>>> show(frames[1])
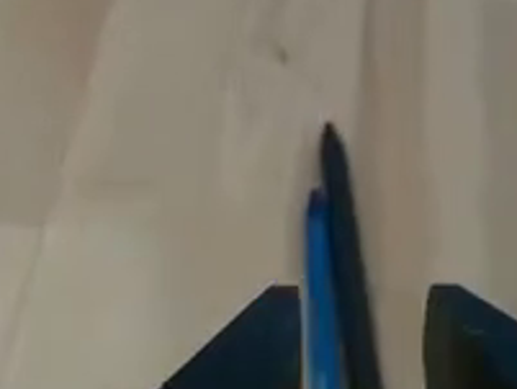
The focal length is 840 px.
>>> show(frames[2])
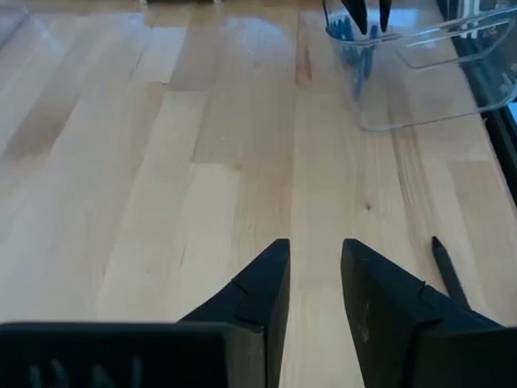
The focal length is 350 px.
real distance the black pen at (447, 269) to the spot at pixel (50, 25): 22 inches
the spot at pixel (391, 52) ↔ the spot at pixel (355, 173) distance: 7 inches
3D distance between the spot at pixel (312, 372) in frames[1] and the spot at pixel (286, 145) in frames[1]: 3 inches
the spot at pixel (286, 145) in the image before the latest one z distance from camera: 11 inches
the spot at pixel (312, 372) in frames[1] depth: 10 inches
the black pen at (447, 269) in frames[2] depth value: 10 inches
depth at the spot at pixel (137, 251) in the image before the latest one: 10 inches
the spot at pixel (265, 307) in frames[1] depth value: 4 inches
